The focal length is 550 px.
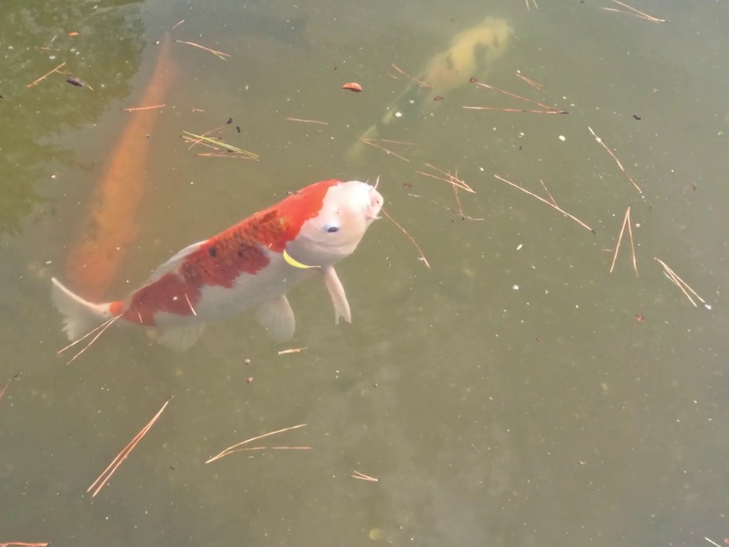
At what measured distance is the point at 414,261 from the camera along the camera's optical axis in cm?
273

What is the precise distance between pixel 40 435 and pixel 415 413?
1.67 meters

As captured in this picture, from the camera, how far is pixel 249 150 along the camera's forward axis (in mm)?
2902

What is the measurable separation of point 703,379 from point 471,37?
2.13 metres

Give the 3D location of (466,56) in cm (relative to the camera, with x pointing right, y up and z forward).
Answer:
(57, 121, 309)

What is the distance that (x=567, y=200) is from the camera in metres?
2.85

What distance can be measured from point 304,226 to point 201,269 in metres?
0.48

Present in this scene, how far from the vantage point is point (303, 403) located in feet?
8.23

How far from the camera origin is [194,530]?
2347 mm

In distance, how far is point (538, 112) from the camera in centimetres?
302

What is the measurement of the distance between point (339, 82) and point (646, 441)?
2.34 meters

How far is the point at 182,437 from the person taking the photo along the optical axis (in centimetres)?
246

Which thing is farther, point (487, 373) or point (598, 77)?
point (598, 77)

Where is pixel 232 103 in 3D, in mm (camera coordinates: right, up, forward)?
(-715, 919, 2989)

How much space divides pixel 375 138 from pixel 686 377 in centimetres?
188

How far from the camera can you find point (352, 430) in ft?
8.13

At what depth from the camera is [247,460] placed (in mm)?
2436

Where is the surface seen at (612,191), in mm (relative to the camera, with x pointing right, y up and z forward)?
(1267, 421, 2858)

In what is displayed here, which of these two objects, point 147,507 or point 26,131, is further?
point 26,131

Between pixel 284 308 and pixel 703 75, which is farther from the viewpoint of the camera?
pixel 703 75

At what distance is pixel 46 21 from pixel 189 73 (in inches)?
33.6
